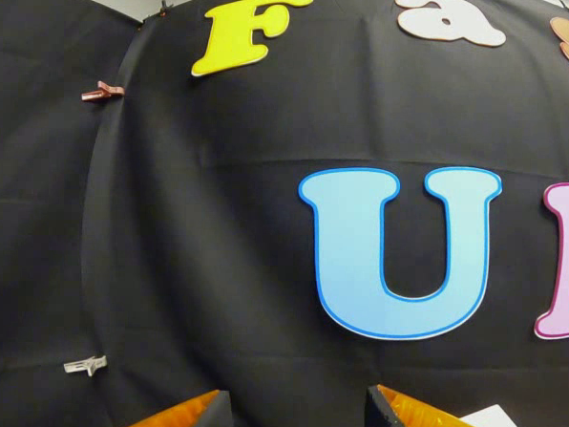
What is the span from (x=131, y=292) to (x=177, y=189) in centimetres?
27.5

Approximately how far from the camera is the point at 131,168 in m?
0.638

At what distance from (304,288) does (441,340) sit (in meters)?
0.249

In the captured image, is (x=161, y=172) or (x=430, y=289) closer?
(x=430, y=289)

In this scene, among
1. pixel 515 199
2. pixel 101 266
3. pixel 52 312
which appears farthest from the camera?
pixel 101 266

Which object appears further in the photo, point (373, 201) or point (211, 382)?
point (211, 382)

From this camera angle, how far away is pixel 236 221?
0.541 m

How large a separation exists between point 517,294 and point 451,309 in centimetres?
12.2

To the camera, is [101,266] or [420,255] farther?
[101,266]

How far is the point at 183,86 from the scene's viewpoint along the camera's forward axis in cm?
63.0

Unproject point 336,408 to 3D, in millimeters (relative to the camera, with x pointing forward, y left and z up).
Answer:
(430, -92, -387)

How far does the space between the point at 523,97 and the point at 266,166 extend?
19.99 inches

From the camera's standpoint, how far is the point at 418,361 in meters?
0.402

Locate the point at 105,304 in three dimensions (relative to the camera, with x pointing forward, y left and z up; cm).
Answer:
(57.9, 41.1, -21.5)

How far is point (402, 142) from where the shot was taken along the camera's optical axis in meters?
0.464

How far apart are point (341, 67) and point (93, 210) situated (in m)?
0.625

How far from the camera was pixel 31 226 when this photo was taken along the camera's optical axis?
1.566 ft

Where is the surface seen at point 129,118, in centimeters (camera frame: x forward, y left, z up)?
(66.7, 38.3, 28.4)

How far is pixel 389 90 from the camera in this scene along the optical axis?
1.581ft

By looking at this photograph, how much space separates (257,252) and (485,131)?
463 mm

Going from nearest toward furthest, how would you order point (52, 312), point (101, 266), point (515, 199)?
point (515, 199) → point (52, 312) → point (101, 266)

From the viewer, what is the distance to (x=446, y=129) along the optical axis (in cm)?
44.2

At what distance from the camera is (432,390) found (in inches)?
15.08
